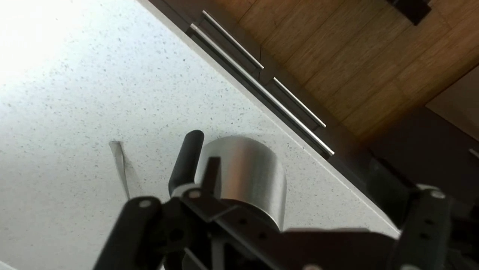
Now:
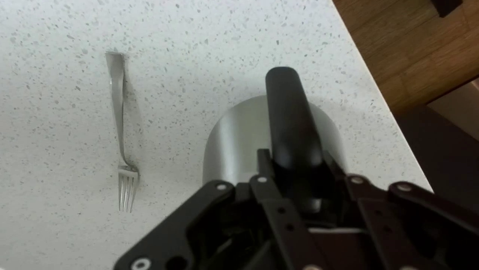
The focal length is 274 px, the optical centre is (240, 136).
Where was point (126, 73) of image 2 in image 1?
[123, 152]
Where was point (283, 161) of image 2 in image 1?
moved
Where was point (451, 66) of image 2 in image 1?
[443, 64]
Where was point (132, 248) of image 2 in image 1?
on the gripper
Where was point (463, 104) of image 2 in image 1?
[458, 100]
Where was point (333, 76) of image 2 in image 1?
[254, 132]
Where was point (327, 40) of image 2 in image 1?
[242, 112]
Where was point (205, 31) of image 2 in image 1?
[164, 120]
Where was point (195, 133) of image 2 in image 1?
hidden
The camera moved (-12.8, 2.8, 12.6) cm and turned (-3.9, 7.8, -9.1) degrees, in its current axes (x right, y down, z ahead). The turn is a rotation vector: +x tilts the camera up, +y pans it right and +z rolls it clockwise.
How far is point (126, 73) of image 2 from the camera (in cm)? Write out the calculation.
Same point in image 1: (123, 152)
Lens distortion: small
Corrected for the turn = (123, 152) rotated by (3.9, -7.8, 9.1) degrees = (76, 111)
Disparity in x = 76 - 126 = -50 px
Pixels from centre = 76 - 240 = -164 px
Depth = (focal length * move right - pixels from centre * move ahead) / disparity = (274 * (-12.8) - (-164) * 12.6) / (-50) = (-3507.2 - (-2066.4)) / (-50) = -1440.8 / (-50) = 28.8 cm
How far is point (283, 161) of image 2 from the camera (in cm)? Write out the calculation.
Same point in image 1: it moved, so can't triangulate
Estimated depth ~ 14.3 cm
